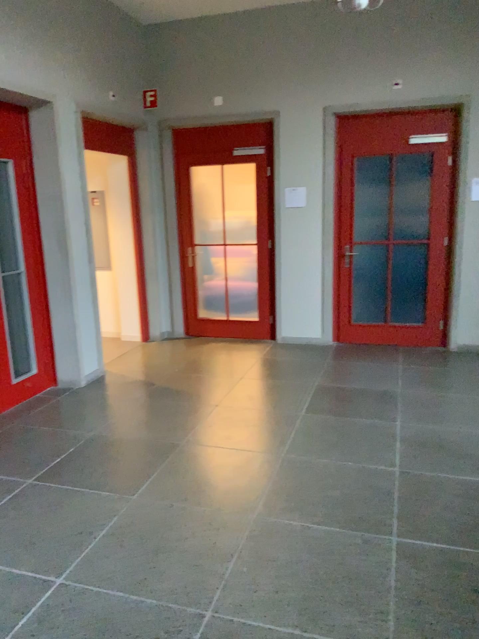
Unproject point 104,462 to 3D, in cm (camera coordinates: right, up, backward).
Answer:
(-83, -93, -329)

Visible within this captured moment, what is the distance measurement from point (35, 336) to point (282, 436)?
237cm

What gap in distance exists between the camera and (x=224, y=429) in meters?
3.70

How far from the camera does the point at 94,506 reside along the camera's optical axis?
280 cm

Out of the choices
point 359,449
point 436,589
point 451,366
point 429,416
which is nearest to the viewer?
point 436,589

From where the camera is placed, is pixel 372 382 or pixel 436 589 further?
pixel 372 382

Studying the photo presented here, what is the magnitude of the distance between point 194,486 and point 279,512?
0.53 m

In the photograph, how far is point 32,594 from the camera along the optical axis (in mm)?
2178

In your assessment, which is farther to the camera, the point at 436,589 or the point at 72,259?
the point at 72,259

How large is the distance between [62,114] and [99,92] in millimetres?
744

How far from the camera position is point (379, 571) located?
2.26 m

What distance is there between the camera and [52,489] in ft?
9.81

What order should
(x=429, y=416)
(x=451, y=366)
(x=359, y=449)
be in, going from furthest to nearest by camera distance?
(x=451, y=366)
(x=429, y=416)
(x=359, y=449)

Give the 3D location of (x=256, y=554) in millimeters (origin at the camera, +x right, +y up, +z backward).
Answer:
(84, -1093, -2391)

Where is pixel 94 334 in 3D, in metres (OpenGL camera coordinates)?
(-1.32, -0.20, -4.87)

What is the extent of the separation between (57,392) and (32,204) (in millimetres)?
1589

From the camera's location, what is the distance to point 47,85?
13.5 ft

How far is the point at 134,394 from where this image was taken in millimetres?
4406

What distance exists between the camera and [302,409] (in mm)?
4020

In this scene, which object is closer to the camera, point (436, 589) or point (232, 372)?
point (436, 589)

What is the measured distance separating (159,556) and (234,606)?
0.46 metres

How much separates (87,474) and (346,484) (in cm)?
152

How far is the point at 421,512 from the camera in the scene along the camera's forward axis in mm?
2674
